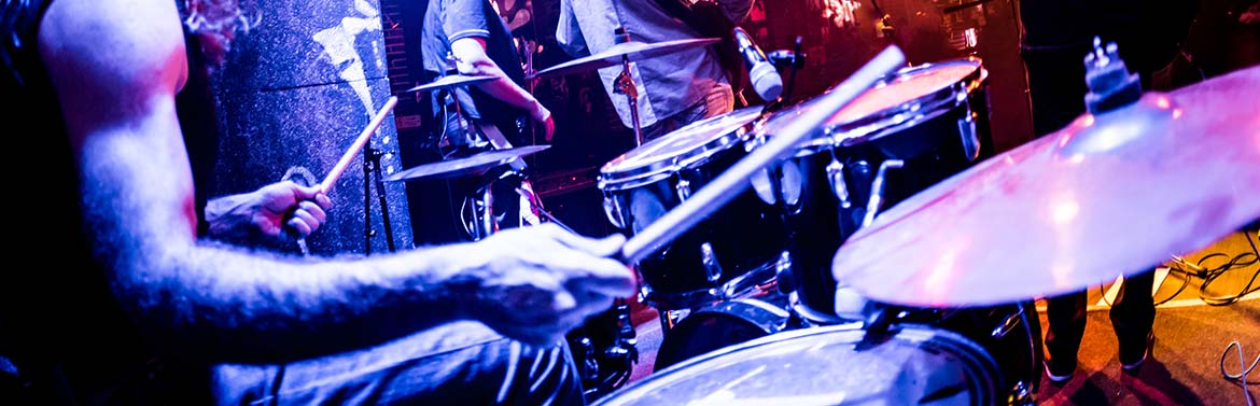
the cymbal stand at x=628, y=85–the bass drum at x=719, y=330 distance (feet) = 2.9
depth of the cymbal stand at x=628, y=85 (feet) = 8.0
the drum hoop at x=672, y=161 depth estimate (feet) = 5.7
